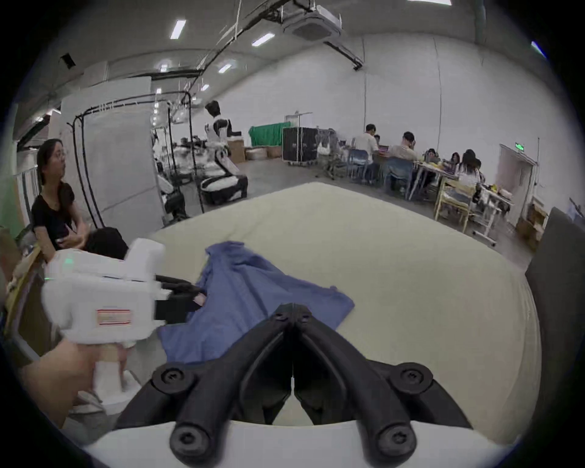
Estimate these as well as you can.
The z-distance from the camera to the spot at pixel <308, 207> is 105.7 cm.
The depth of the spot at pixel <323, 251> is 67.2 cm.
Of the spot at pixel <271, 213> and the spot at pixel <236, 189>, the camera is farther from the spot at pixel <236, 189>.
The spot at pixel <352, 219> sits 92.0 cm from the camera.
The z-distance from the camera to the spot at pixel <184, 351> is 30.5 cm.
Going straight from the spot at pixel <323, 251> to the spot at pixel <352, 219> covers 35.9 cm.
